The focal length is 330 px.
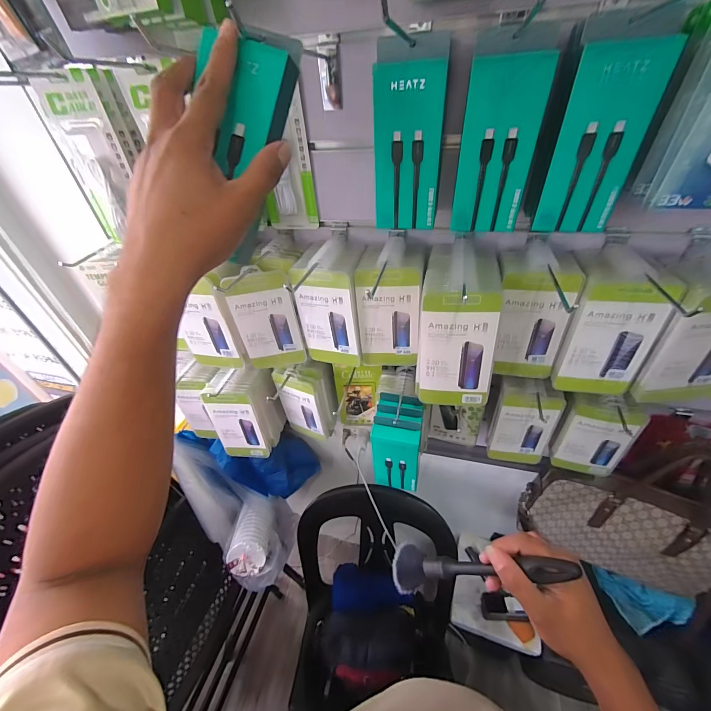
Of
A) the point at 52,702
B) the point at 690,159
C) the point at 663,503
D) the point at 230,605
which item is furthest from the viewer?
the point at 230,605

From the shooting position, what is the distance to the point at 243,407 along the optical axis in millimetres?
589

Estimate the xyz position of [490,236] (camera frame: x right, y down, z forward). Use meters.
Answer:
(0.192, -0.169, 0.474)

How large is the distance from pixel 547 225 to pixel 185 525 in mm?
1243

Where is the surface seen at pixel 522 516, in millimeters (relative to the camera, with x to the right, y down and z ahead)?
(393, 381, 787)

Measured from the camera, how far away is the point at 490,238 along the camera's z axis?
1.544 ft

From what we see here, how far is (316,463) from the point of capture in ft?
3.293

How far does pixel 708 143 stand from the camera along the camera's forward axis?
27.6 centimetres

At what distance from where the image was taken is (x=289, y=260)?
0.470 meters

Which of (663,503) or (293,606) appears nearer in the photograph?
(663,503)

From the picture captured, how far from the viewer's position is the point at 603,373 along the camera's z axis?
441 mm

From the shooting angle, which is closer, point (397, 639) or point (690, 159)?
point (690, 159)

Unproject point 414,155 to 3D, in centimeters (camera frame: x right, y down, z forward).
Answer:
(6.3, -21.3, 35.5)

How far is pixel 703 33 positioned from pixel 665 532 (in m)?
0.754

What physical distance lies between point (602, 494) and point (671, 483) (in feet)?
0.437

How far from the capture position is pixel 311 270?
0.428 meters

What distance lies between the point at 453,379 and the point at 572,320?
0.544 ft

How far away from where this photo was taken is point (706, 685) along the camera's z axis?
2.330 ft

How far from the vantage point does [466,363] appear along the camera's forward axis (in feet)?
1.383

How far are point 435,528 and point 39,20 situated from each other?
1001mm

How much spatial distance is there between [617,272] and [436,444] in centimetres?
52.3

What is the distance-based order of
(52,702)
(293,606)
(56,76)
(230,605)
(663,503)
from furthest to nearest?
(293,606)
(230,605)
(663,503)
(56,76)
(52,702)
